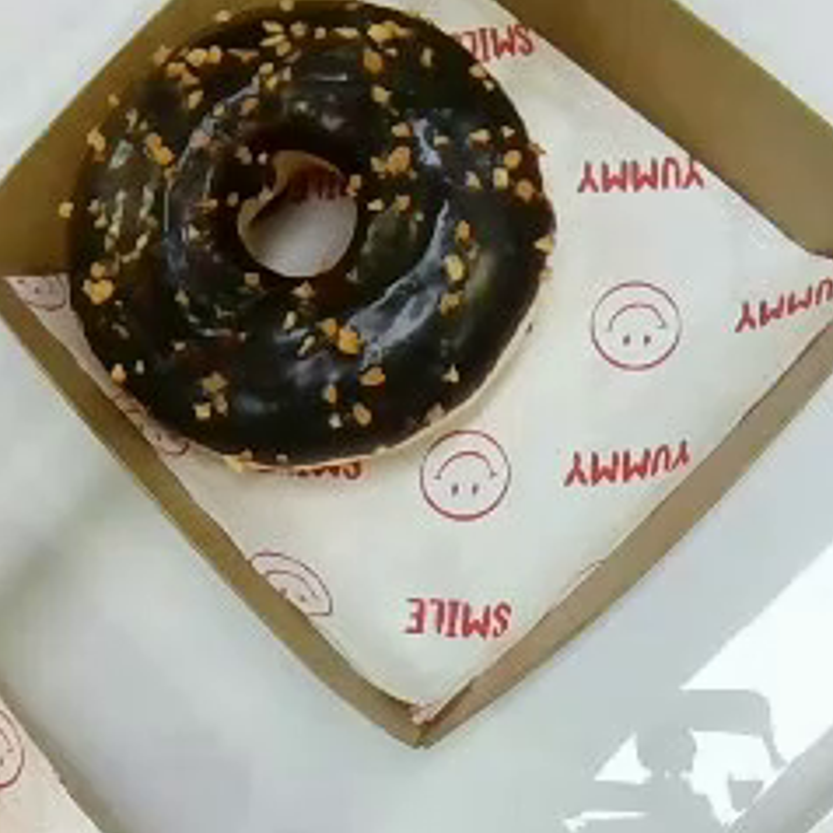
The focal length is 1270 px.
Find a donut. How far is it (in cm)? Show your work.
Pixel: (278, 369)
Edges: (93, 345), (520, 120)
Apparent size = sqrt((520 - 93)^2 + (345 - 120)^2) = 483 px
Physical size ≈ 9.2 cm
Depth = focal length * physical size / apparent size = 1270 * 9.2 / 483 = 24.2 cm
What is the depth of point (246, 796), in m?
0.246
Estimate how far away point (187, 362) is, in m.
0.232
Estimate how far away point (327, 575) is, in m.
0.248
